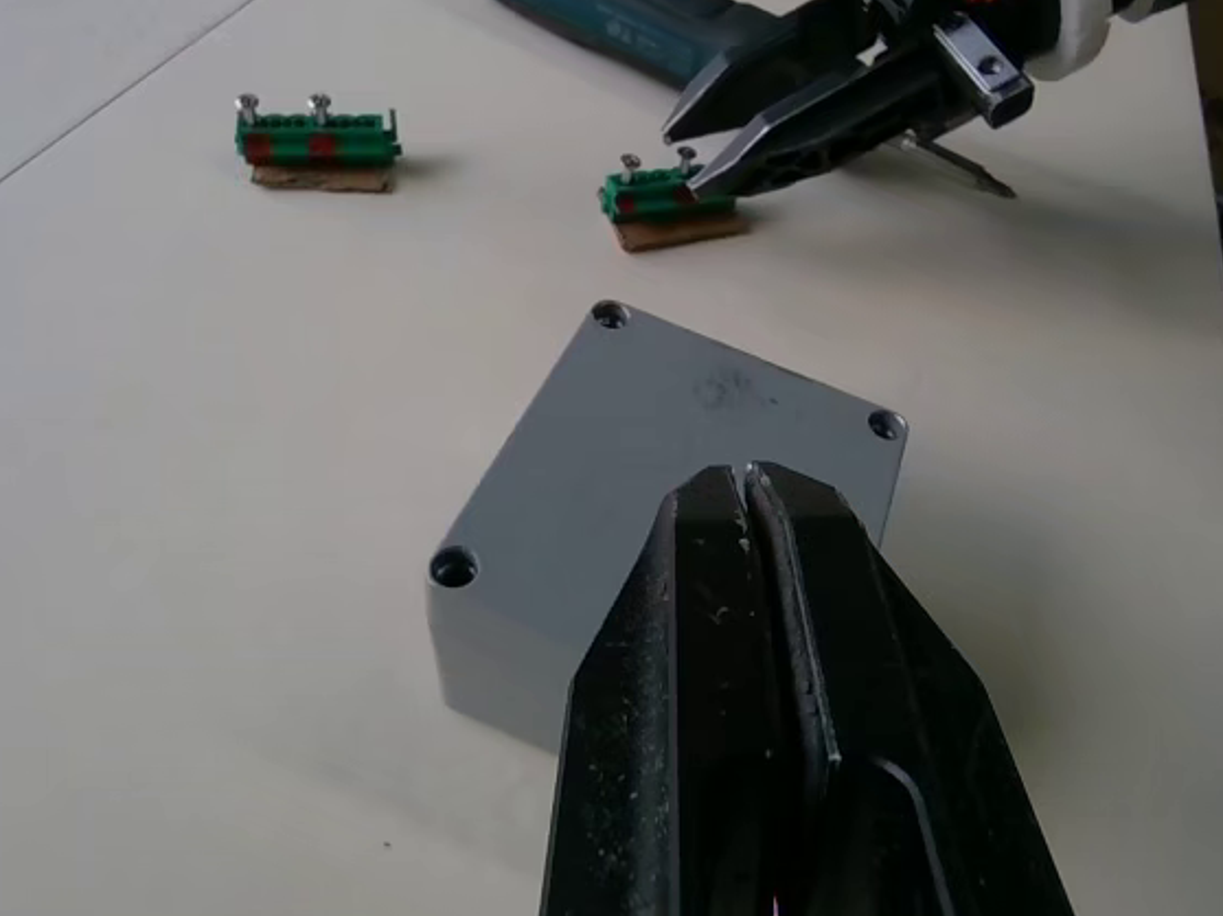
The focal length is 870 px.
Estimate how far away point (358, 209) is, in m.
0.272
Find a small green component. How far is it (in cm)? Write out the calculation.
Location: (658, 196)
Edge pixels: (665, 169), (669, 221)
Size in pixels = √((669 − 665)² + (221 − 169)²) = 52 px
Physical size ≈ 1.7 cm
Distance = focal length × physical size / size in pixels = 870 × 1.7 / 52 = 28.4 cm
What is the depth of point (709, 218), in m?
0.288
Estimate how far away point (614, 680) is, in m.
0.066
